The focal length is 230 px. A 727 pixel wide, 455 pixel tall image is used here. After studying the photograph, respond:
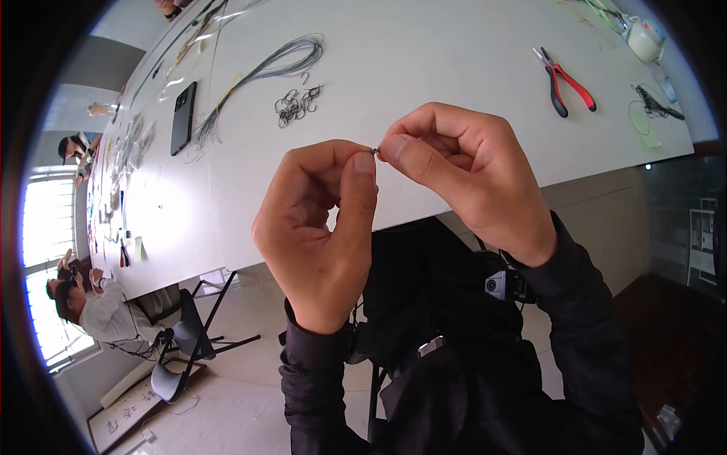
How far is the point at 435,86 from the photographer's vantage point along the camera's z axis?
0.236 m

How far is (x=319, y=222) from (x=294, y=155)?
0.052m

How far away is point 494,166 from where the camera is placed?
11.6cm

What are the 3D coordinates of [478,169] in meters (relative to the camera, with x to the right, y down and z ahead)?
(0.059, -0.041, 0.124)

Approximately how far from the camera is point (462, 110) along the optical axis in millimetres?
116

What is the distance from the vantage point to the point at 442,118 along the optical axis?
120mm

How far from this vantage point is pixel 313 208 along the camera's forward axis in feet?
0.486

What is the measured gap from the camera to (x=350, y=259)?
12.6 centimetres

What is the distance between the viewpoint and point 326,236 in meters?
0.133

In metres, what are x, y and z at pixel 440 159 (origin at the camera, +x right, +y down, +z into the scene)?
(0.033, -0.043, 0.117)

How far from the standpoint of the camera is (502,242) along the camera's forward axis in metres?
0.128

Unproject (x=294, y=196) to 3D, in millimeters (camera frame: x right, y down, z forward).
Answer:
(-43, -23, 113)

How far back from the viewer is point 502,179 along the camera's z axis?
0.372 feet

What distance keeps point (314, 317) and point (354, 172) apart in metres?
0.094
